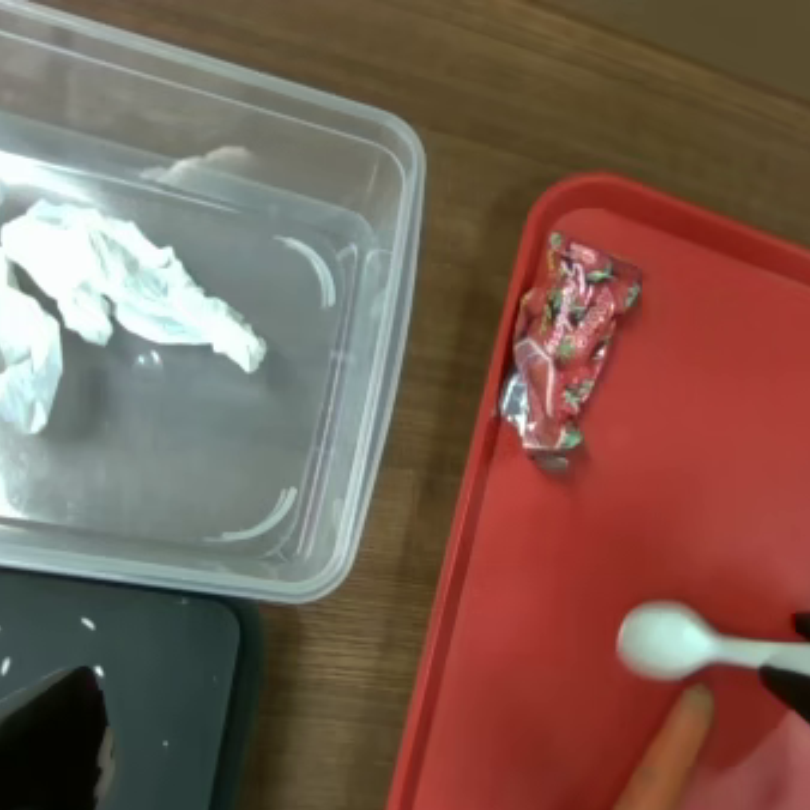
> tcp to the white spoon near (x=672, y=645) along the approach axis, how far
approx. 23.0 centimeters
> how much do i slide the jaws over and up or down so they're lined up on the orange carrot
right: 8.5 centimeters / down: 23.6 centimeters
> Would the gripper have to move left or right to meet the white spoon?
right
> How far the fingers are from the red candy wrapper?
approx. 33.1 centimeters
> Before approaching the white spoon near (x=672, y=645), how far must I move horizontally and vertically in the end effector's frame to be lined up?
right: 9.1 centimeters / down: 19.3 centimeters
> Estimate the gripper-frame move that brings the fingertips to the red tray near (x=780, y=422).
right: 16.5 centimeters / down: 11.8 centimeters / forward: 33.0 centimeters
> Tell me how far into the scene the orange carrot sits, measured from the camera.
approx. 36.9 centimeters
